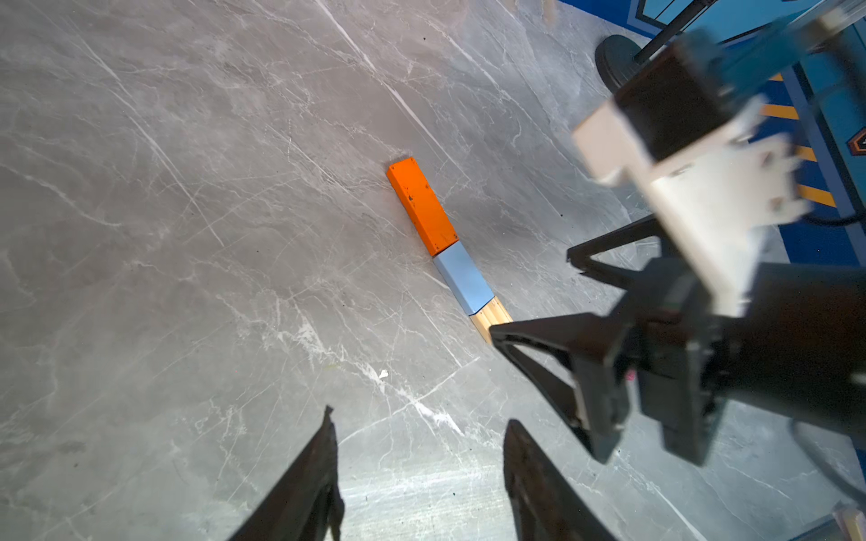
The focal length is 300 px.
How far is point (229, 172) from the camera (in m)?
0.249
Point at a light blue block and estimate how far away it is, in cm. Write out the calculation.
Pixel: (455, 265)
Opposite edges: (445, 250), (482, 307)
Size in the image = √((482 - 445)² + (307 - 250)²) = 68 px
Physical size ≈ 6.1 cm
Distance from the camera = focal length · physical size / size in the image = 300 · 6.1 / 68 = 26.9 cm
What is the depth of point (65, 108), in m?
0.222
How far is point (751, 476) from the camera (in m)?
0.363
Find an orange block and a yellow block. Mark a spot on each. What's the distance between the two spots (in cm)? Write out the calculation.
Orange block: pixel (407, 179), depth ≈ 28.9 cm
Yellow block: pixel (491, 314), depth ≈ 28.2 cm
Gap across the image ≈ 14.3 cm
Depth gap = 28.9 - 28.2 = 0.7 cm
Straight-line distance = √(gap across the image² + depth gap²) = √(14.3² + 0.7²) = 14.3 cm
